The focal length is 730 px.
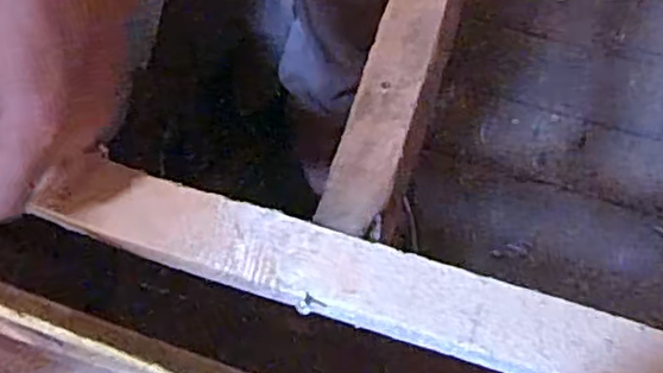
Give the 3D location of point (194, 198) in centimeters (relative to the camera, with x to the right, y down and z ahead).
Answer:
(-6.7, 0.7, 35.5)

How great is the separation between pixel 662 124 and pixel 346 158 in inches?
23.05

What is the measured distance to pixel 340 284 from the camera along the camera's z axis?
34.3 cm

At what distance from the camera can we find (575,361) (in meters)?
0.326

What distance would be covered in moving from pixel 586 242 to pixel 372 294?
1.635 ft

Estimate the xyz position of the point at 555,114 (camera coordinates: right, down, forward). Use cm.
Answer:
(25.3, -8.0, 84.1)

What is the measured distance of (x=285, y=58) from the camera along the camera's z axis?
2.287ft

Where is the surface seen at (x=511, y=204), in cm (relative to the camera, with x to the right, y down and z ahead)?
(19.5, 2.1, 79.8)

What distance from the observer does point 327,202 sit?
357 millimetres

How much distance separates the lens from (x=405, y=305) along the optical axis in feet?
1.109

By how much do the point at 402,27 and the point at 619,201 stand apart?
1.588 feet

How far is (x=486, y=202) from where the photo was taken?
0.801m

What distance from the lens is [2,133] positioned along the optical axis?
0.950 ft

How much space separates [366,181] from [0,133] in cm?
16.5

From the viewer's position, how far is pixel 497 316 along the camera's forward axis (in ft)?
1.097

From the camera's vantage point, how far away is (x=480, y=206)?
2.626 ft

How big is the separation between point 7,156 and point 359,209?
158 mm
